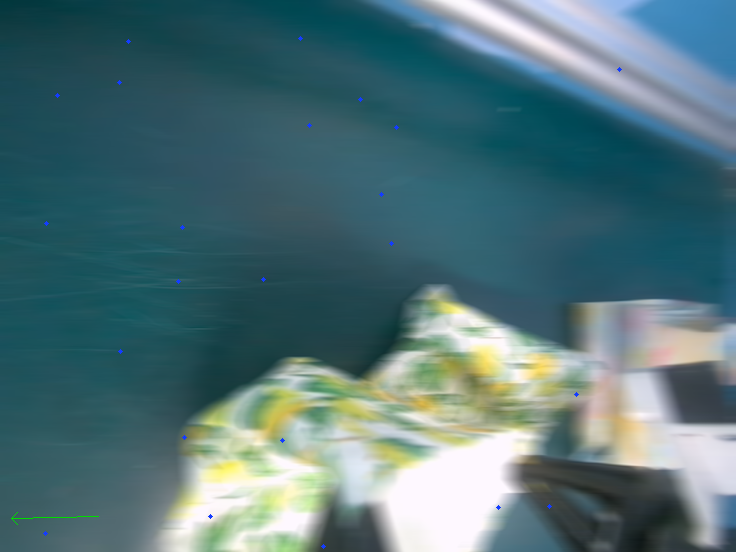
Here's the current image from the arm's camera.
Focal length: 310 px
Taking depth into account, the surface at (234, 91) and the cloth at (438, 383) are 25.2 cm apart.
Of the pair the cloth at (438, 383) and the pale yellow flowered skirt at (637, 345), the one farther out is the pale yellow flowered skirt.
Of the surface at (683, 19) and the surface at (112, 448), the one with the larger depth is the surface at (683, 19).
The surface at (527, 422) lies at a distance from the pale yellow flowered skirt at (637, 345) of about 17.0 cm.
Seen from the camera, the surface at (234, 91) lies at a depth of 21.9 cm.
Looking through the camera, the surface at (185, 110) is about 20.6 cm away.
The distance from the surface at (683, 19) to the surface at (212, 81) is 34.8 cm.
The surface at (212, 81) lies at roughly 21.3 cm from the camera.
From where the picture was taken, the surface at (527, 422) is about 25.0 cm away.
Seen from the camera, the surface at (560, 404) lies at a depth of 25.1 cm.
